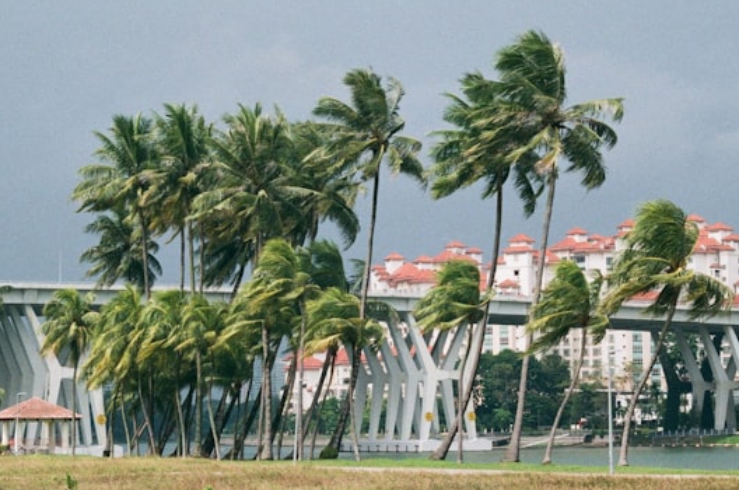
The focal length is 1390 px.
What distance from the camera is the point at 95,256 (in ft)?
251

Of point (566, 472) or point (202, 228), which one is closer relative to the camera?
point (566, 472)

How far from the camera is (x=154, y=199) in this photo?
199 feet

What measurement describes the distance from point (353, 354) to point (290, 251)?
4873mm

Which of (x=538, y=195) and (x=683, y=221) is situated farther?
(x=538, y=195)

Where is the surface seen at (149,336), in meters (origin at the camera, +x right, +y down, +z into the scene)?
(-8.82, 3.67, 55.63)

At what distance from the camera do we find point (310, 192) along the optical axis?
55748 millimetres

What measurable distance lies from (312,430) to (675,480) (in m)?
38.2

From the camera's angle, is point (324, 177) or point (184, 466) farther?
point (324, 177)

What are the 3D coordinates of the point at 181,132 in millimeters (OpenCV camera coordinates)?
(-8239, -4933, 60714)

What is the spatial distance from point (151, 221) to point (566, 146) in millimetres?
22250

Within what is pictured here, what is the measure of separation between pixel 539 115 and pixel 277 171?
13773mm

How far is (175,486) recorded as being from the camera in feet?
98.9

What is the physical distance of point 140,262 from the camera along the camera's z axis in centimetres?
7533

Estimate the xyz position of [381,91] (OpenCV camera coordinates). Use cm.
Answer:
(45, -579, 5243)

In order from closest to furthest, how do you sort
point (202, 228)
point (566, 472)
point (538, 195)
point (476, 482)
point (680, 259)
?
point (476, 482)
point (566, 472)
point (680, 259)
point (538, 195)
point (202, 228)

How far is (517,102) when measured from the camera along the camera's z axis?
4700 centimetres

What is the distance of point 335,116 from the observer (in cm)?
5284

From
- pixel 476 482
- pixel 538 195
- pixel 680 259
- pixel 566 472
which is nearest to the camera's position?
pixel 476 482

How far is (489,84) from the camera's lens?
47.3 meters

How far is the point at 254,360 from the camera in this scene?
6351 centimetres

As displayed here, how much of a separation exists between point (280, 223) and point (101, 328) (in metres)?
11.4

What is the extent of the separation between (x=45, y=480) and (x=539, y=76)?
71.0ft
